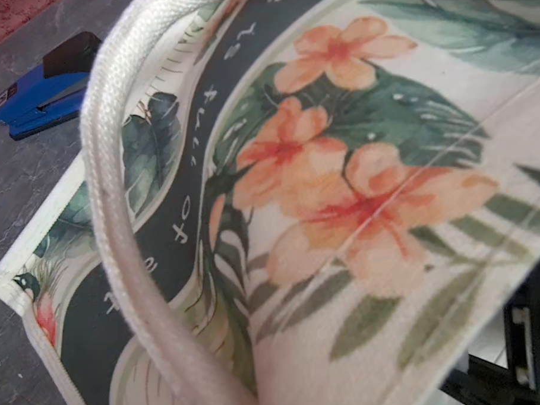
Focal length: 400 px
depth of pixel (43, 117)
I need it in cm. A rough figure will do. Approximately 45 cm.
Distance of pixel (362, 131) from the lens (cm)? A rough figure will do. Approximately 11 cm.
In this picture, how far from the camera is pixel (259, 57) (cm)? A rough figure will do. Approximately 16 cm.
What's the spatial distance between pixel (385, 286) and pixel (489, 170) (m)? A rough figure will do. Approximately 0.03 m.
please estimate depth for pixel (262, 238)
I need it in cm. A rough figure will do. Approximately 10 cm.
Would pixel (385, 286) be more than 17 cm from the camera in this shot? Nope.
